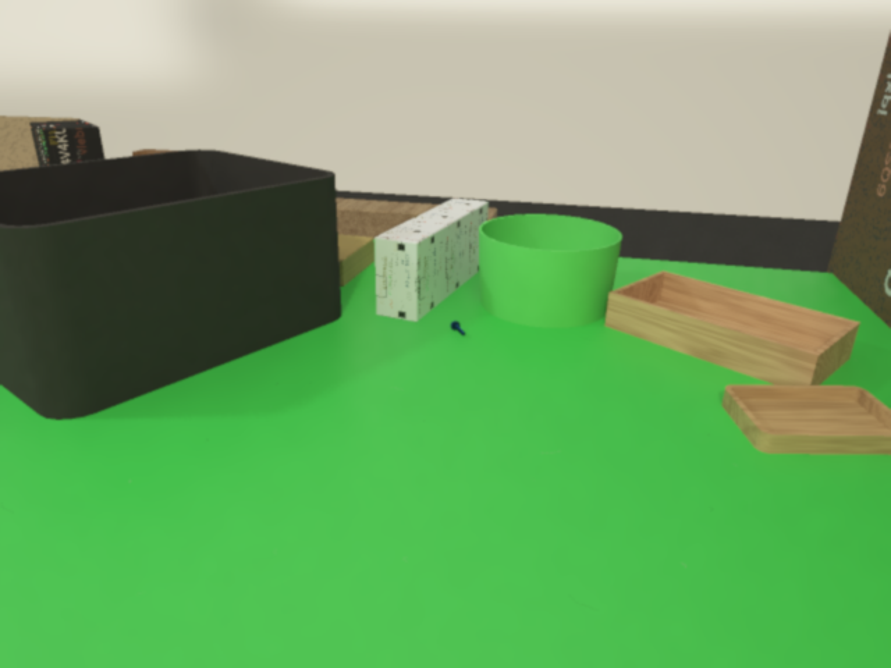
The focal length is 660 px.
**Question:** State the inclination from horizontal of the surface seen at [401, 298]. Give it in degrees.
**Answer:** ~90 deg.

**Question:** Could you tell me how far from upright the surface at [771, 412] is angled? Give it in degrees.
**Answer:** ~90 deg.

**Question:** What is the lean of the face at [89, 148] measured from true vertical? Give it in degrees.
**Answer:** ~0 deg.

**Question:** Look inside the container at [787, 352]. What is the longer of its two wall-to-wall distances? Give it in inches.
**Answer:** ~5 inches.

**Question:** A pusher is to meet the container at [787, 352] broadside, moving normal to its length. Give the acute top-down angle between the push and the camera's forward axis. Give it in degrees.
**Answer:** ~46 deg.

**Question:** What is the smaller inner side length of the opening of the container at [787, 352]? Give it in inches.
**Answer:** ~3 inches.

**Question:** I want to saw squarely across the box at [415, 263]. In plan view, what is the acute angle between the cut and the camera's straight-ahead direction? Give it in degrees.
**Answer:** ~67 deg.

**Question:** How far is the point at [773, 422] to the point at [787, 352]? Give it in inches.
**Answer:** ~2 inches.

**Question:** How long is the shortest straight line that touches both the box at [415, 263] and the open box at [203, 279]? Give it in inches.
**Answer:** ~1 inch.

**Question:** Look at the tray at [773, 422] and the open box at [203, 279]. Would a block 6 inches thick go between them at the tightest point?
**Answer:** Yes.

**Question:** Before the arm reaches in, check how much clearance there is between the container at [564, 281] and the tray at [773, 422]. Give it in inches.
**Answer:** ~5 inches.

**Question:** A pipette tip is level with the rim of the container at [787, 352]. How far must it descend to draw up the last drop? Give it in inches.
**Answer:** ~1 inch.

